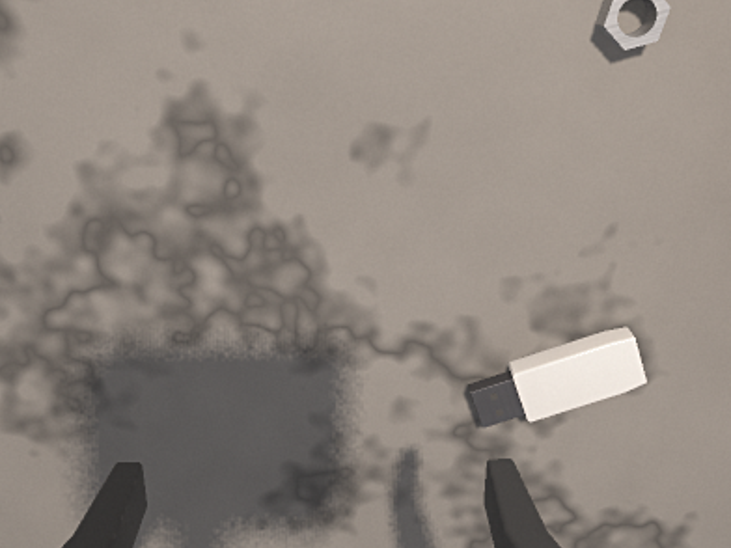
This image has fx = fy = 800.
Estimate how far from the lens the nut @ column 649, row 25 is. Approx. 17.6 centimeters.
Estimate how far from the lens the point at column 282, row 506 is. Approx. 23.1 centimeters.
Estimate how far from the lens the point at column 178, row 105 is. Approx. 18.5 centimeters.
